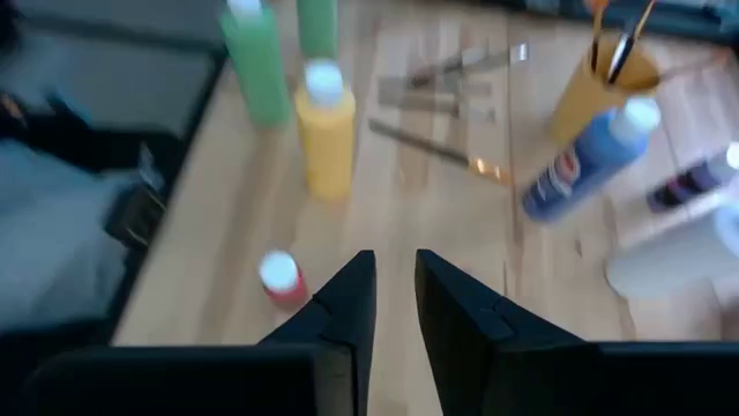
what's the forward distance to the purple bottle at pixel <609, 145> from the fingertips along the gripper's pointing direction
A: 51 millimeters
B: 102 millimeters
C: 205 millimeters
C

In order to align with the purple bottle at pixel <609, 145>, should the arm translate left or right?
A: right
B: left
A

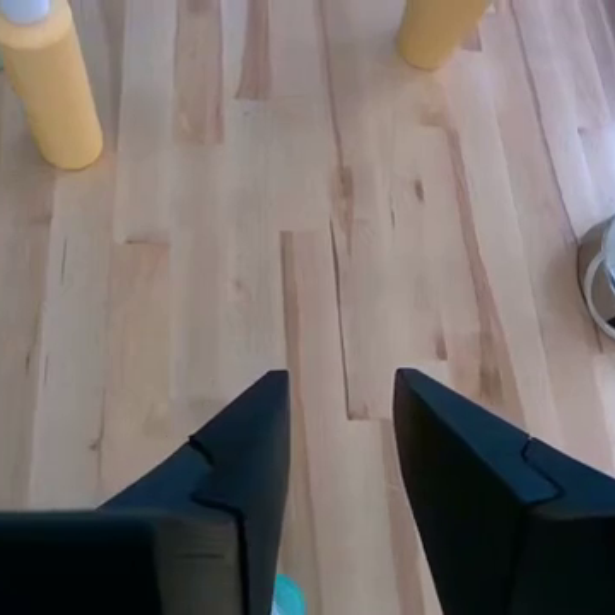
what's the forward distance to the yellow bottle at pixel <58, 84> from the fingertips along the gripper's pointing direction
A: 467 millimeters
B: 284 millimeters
B

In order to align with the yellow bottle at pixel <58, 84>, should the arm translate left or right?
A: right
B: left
B

